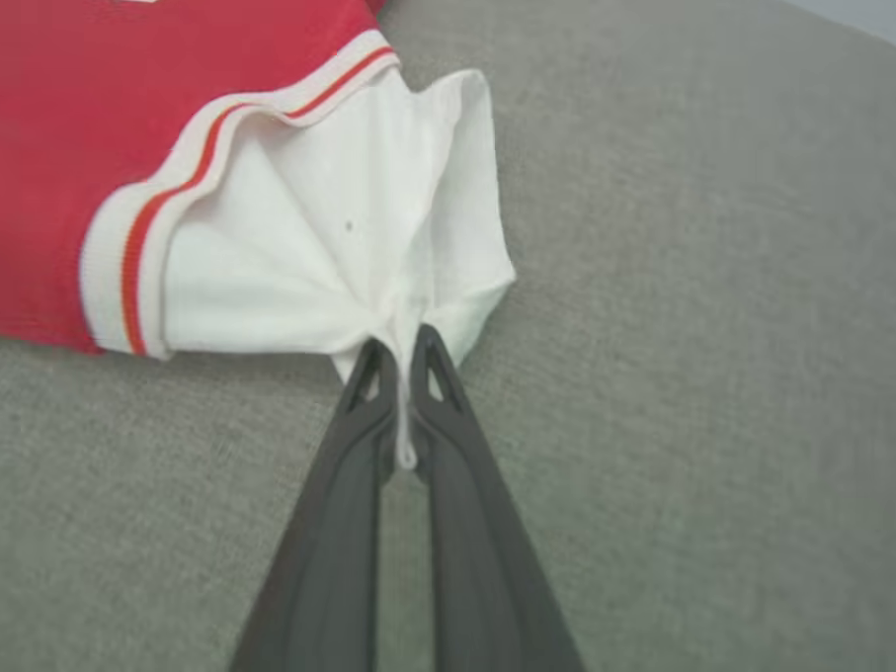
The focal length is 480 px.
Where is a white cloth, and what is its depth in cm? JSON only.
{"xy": [341, 248], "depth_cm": 14.2}
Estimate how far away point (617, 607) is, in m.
0.12
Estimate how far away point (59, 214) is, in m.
0.13
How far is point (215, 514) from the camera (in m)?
0.12
